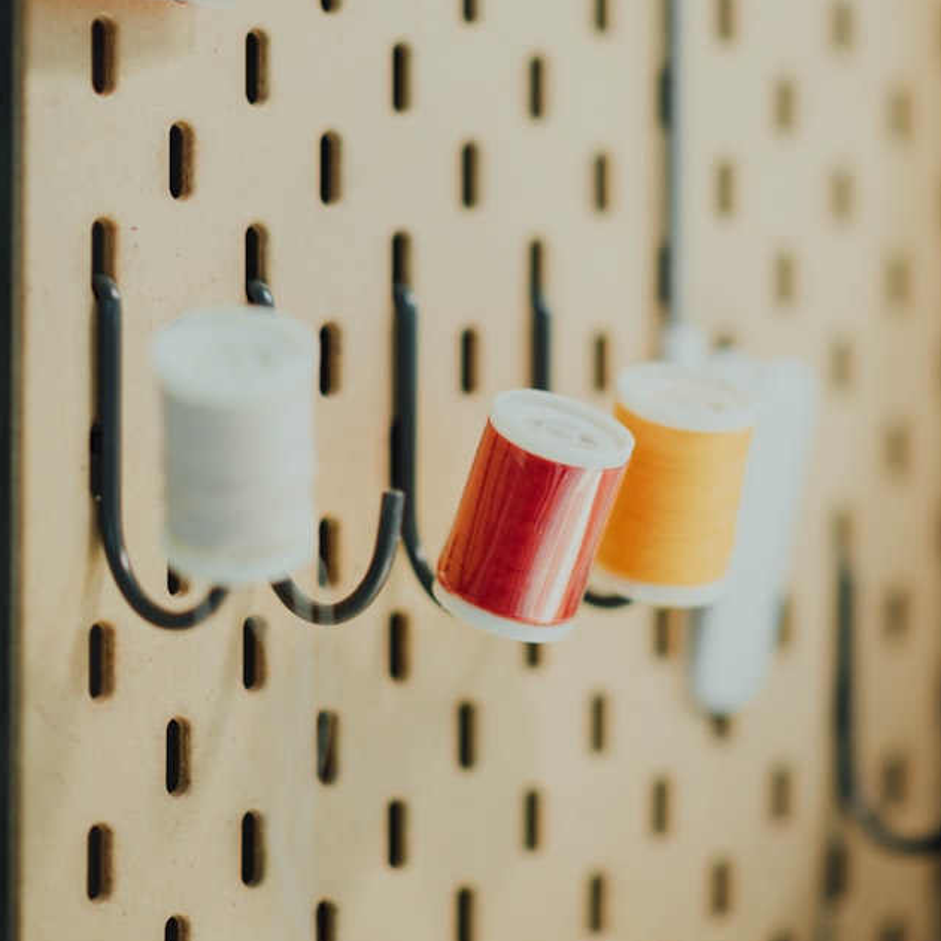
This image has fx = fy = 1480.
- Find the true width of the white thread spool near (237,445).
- 2.6 cm
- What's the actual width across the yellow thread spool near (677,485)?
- 2.4 cm
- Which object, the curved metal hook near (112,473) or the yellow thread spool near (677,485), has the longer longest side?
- the curved metal hook
